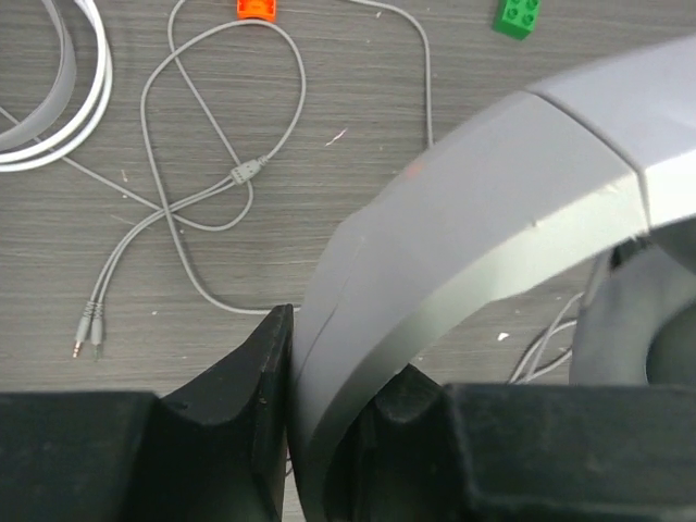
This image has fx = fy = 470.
Tell me how far into the scene the point at <669, 207> sits, measured from the camera.
approximately 6.3 centimeters
How far from the point at <585, 54> is the point at <493, 40>?
approximately 9.8 centimeters
is the point at <198, 467> nearer to camera compared to the point at <585, 54>
Write 1 for yes and 0 for no.
1
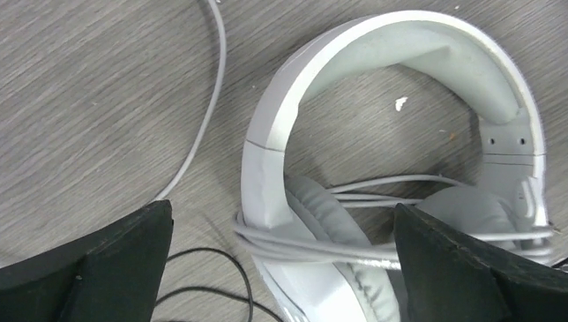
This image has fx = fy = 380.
Tell me how far into the scene the point at <347, 29> sits, measured from the camera.
approximately 18.0 centimeters
How far from the point at <18, 148> is the point at <154, 258>?
approximately 16.2 centimeters
is the point at <154, 258> nearer to camera compared to the point at <220, 149>
Write 1 for yes and 0 for no.
1
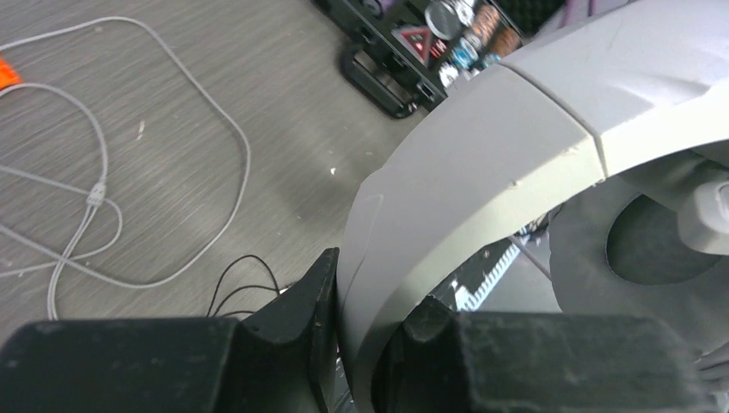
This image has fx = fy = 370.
Tell me how far into the scene the point at <293, 324> sits, measured from the camera.
approximately 7.3 centimeters
How far from the point at <334, 165> is the point at <415, 174>?
approximately 45.7 centimeters
is the point at <150, 131> nearer to camera compared to the point at <334, 165>
Write 1 for yes and 0 for no.
1
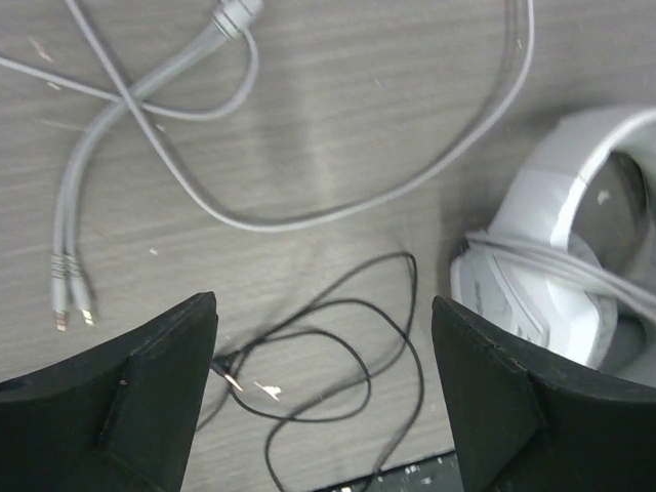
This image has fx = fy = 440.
Tell me how far into the scene the point at <479, 46> sits, measured from the camera.
approximately 27.2 centimeters
How far from the point at <282, 206> is the point at <375, 190>?
approximately 6.1 centimeters
